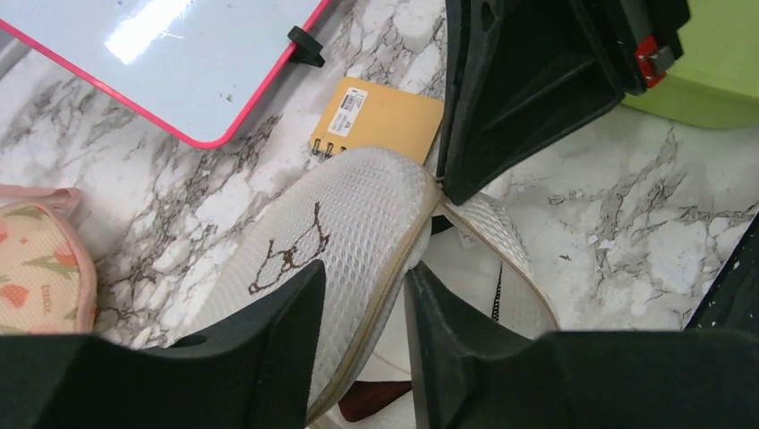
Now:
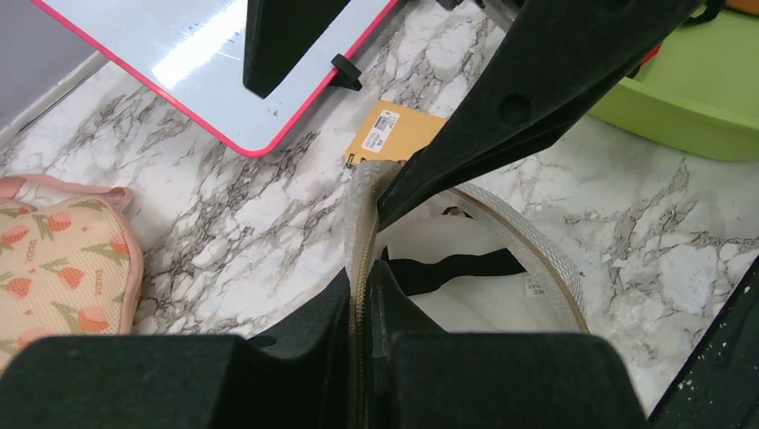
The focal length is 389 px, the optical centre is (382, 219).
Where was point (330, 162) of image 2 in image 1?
[295, 148]
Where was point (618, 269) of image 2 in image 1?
[605, 251]
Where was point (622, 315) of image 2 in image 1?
[610, 300]
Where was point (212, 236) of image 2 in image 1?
[172, 237]
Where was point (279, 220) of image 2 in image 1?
[244, 215]
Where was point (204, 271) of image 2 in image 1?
[166, 275]
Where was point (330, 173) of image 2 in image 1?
[296, 161]
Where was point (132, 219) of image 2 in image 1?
[82, 223]
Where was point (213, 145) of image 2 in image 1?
[165, 135]
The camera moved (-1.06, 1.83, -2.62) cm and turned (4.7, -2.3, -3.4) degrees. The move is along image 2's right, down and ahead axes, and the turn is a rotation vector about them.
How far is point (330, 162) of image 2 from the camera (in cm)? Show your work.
In image 1: (295, 148)
Lens distortion: small
Without the rotation = (295, 148) rotated by (-4.7, 2.3, 3.4) degrees = (316, 177)
Shift in y = 177 - 162 = 15 px
Pixels from centre = 177 - 219 = -42 px
Depth = (focal length * move down - pixels from centre * move ahead) / shift = (389 * 1.83 - (-42) * (-2.62)) / 15 = (711.87 - 110.04) / 15 = 601.83 / 15 = 40.1 cm
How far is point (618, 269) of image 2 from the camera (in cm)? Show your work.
In image 1: (605, 251)
Lens distortion: small
Without the rotation = (605, 251) rotated by (-4.7, 2.3, 3.4) degrees = (626, 299)
Shift in y = 299 - 269 = 30 px
Pixels from centre = 299 - 219 = 80 px
Depth = (focal length * move down - pixels from centre * move ahead) / shift = (389 * 1.83 - 80 * (-2.62)) / 30 = (711.87 - (-209.6)) / 30 = 921.47 / 30 = 30.7 cm
